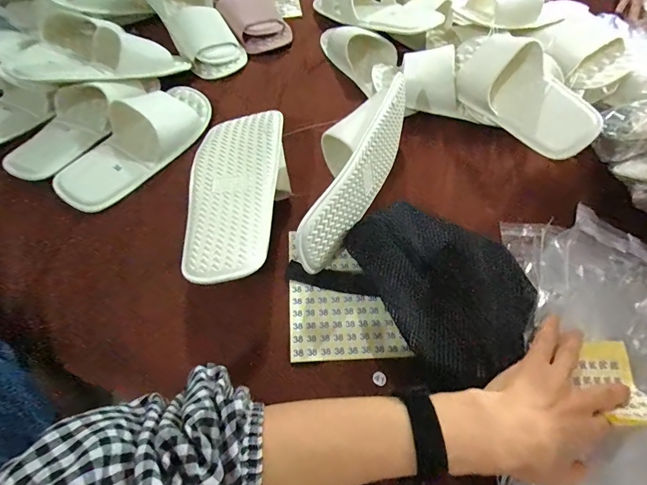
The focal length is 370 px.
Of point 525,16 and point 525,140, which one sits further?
point 525,16

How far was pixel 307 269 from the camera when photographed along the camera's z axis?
0.396 meters

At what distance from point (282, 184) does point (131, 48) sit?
0.288 metres

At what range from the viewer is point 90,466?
19.0cm

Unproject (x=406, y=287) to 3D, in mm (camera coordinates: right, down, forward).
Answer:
(91, 50, 405)

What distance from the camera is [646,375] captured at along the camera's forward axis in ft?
1.170

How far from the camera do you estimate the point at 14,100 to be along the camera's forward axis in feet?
1.625

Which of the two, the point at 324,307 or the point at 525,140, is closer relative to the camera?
the point at 324,307

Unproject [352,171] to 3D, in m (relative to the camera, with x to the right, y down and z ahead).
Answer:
(0.031, -0.076, 0.397)

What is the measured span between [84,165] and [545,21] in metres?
0.695

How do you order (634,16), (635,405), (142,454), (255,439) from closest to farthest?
(142,454)
(255,439)
(635,405)
(634,16)

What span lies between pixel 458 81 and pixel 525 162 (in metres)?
0.150

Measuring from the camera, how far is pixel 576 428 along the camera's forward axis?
0.920 ft

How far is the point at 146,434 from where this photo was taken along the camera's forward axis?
0.220 meters

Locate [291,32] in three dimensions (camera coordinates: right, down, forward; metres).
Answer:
(-0.056, -0.369, 0.648)

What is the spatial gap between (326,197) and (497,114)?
29.6cm

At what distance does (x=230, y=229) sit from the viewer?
38.9 centimetres

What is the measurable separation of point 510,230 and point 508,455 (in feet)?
0.939

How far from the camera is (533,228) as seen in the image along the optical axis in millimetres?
457

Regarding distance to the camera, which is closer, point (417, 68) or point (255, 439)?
point (255, 439)

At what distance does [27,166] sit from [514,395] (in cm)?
57.0

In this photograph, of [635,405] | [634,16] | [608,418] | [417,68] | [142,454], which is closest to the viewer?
[142,454]

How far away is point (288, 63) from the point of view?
63.1 cm
